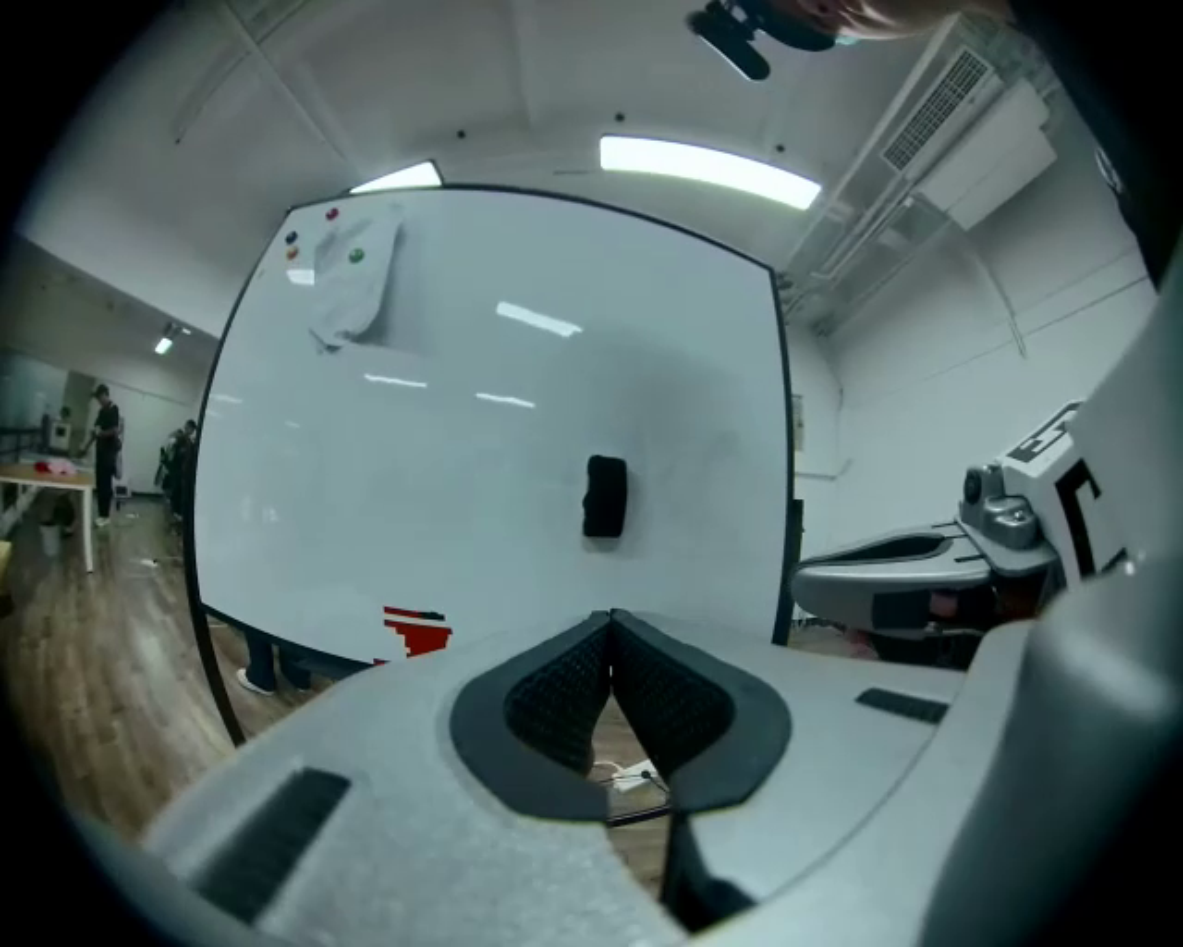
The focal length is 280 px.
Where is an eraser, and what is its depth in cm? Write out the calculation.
Position in the image: (605, 496)
Endpoints: (605, 455), (605, 541)
Size in the image = 541 - 455 = 86 px
True size ≈ 11.8 cm
Distance = focal length * true size / size in the image = 280 * 11.8 / 86 = 38.4 cm
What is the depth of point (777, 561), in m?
0.480
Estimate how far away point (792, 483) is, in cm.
49.9
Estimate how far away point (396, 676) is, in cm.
5.4
